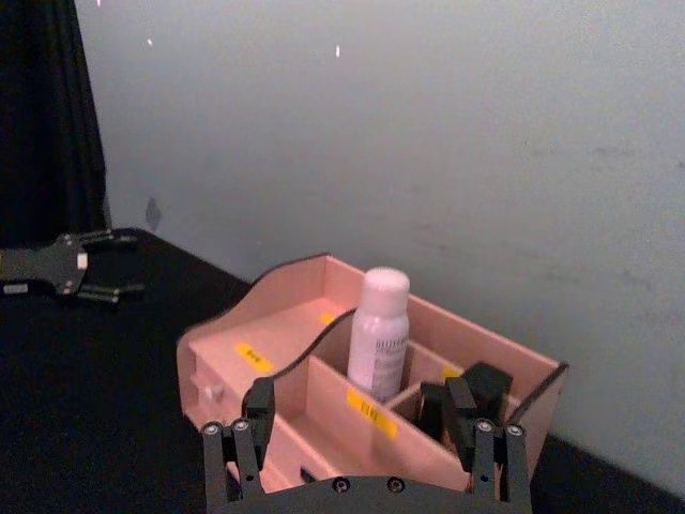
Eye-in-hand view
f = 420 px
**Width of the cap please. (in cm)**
3.4 cm

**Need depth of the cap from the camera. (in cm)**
30.3 cm

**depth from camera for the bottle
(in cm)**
31.0 cm

